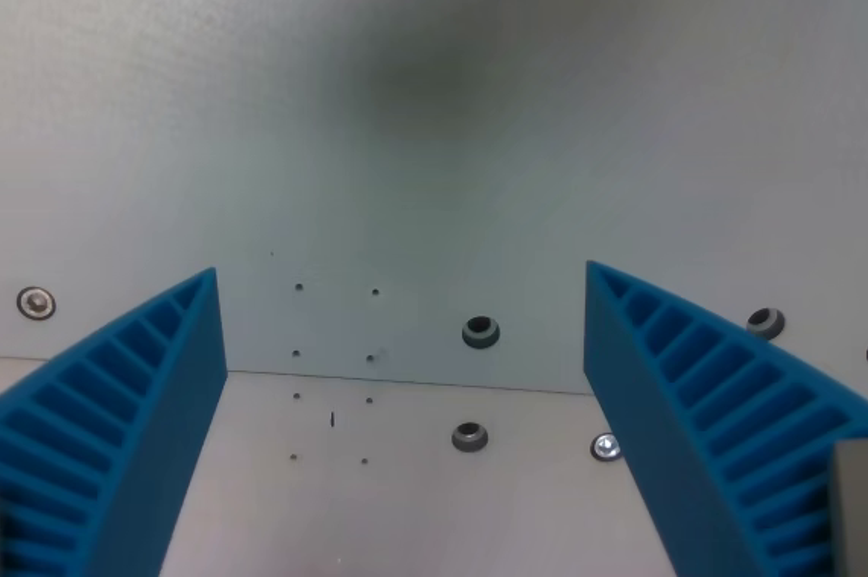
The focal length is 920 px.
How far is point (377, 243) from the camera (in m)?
0.334
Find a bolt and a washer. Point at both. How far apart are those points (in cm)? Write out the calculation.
Bolt: pixel (766, 322), depth ≈ 34.9 cm
Washer: pixel (37, 301), depth ≈ 34.0 cm
Offset in the image plane ≈ 27.2 cm
Depth offset = 34.9 − 34.0 = 0.9 cm
Total distance = √(offset in the image plane² + depth offset²) = √(27.2² + 0.9²) = 27.2 cm
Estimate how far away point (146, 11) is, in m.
0.298
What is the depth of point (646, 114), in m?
0.315
